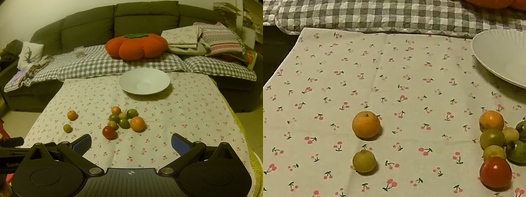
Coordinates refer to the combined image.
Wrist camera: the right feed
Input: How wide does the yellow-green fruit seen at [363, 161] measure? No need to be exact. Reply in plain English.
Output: Close to 28 millimeters.
